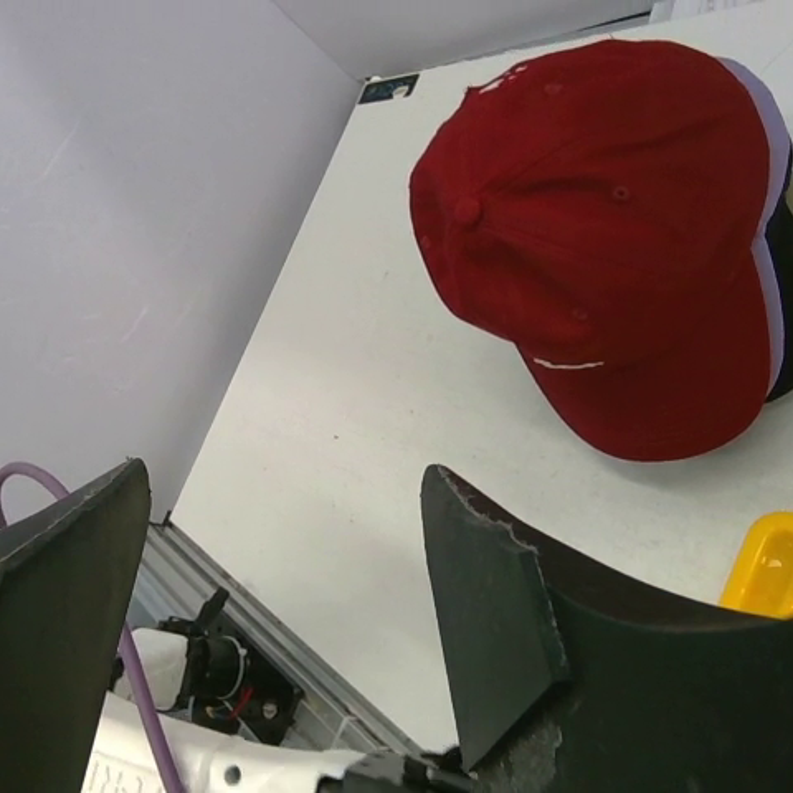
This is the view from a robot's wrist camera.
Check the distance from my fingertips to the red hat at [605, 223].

25.2 cm

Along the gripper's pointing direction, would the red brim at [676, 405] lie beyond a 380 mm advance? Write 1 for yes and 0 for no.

0

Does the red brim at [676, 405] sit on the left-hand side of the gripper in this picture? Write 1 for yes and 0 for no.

0

